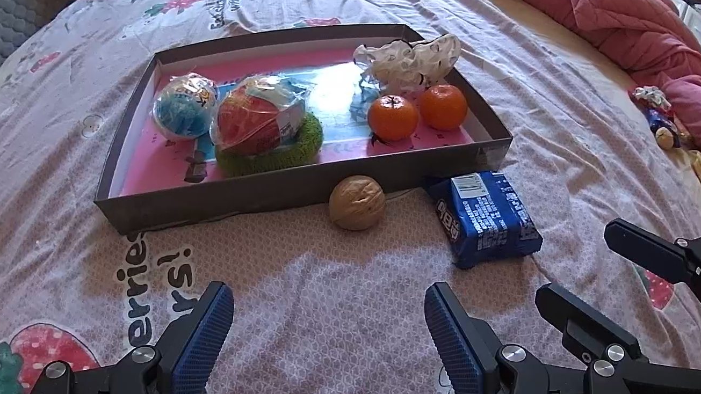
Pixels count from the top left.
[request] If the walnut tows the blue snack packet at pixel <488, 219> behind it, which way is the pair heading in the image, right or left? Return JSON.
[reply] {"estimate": "left"}
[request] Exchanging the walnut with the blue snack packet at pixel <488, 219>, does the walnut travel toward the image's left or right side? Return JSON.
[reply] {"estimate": "right"}
